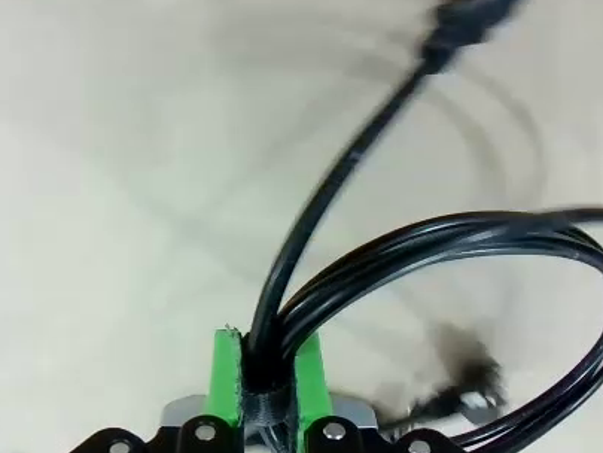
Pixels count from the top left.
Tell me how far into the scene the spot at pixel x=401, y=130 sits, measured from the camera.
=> The camera is 210mm from the spot at pixel x=401, y=130.
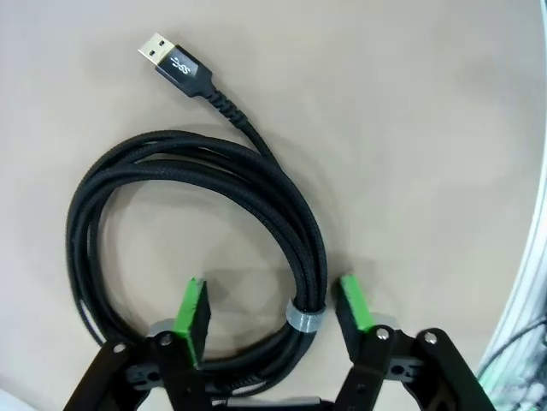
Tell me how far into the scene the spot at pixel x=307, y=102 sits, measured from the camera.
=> The camera is 125mm from the spot at pixel x=307, y=102.
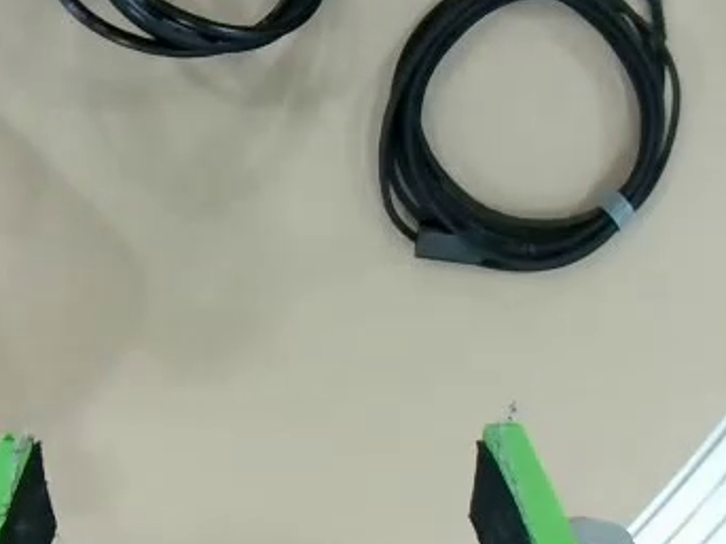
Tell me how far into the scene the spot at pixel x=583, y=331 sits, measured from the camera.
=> The camera is 377mm from the spot at pixel x=583, y=331.
